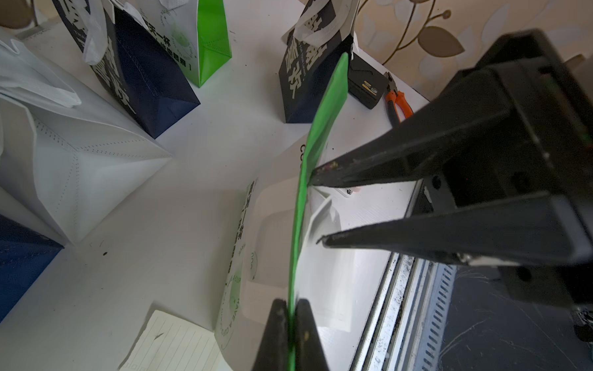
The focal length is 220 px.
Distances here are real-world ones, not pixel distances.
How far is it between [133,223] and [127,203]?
29 millimetres

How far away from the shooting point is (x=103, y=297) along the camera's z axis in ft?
0.883

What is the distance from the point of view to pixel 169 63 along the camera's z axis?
0.916 ft

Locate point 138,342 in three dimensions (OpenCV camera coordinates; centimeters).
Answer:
(-19.3, 17.8, 26.4)

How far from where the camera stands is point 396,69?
25.44 inches

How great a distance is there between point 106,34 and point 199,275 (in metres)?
0.282

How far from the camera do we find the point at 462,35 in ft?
1.719

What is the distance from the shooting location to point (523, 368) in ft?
1.303

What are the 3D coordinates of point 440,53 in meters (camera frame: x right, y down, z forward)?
(0.364, -0.313, 0.568)

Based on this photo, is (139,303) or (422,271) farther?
(422,271)

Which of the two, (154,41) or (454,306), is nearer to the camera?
(154,41)

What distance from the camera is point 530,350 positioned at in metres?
0.413

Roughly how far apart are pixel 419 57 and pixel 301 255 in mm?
681

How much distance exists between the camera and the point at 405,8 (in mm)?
540

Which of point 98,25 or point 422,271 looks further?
point 422,271

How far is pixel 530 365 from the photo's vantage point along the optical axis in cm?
40.3

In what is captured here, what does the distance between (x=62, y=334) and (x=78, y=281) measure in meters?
0.052

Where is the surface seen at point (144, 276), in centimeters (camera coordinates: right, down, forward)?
(-20.1, 11.2, 28.8)

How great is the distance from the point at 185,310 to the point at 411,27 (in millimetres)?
732

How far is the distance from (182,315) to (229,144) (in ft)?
0.813

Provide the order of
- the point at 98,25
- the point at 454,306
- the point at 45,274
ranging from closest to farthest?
the point at 98,25
the point at 45,274
the point at 454,306

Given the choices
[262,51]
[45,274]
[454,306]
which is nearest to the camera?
[45,274]

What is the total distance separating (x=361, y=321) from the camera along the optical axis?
35.0 cm
